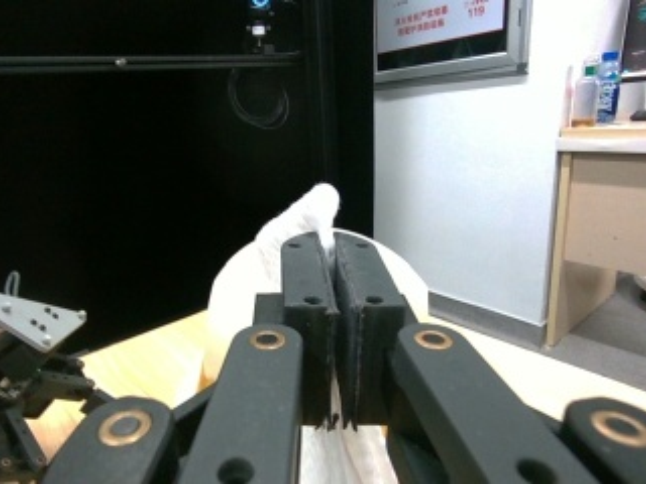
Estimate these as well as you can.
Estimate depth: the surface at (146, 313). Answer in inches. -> The surface at (146, 313) has a depth from the camera of 58.1 in.
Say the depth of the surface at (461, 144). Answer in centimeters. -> The range from the camera to the surface at (461, 144) is 168.2 cm.
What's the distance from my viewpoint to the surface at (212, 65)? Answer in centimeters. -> The z-distance from the camera to the surface at (212, 65) is 145.7 cm.
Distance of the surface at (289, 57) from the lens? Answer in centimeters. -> From where the picture was taken, the surface at (289, 57) is about 166.9 cm away.
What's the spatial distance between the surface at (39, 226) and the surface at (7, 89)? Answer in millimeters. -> The surface at (7, 89) lies at a distance from the surface at (39, 226) of about 377 mm.
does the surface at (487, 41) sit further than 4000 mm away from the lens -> no
